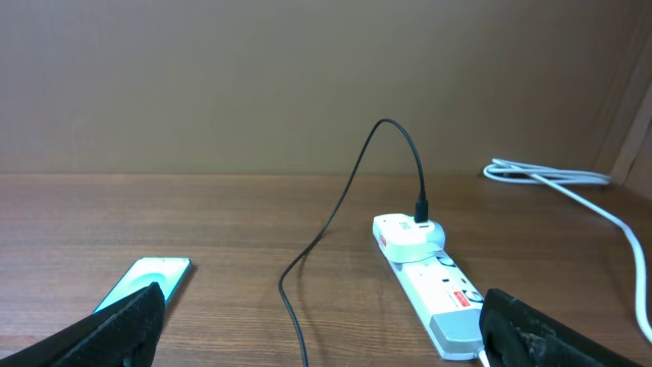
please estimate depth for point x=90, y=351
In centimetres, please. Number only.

6.6

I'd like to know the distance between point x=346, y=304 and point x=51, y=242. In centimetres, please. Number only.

40.4

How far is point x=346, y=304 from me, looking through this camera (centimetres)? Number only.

34.1

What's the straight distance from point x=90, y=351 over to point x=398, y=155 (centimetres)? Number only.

60.7

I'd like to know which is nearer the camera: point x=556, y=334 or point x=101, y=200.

point x=556, y=334

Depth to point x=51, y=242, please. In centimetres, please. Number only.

43.9

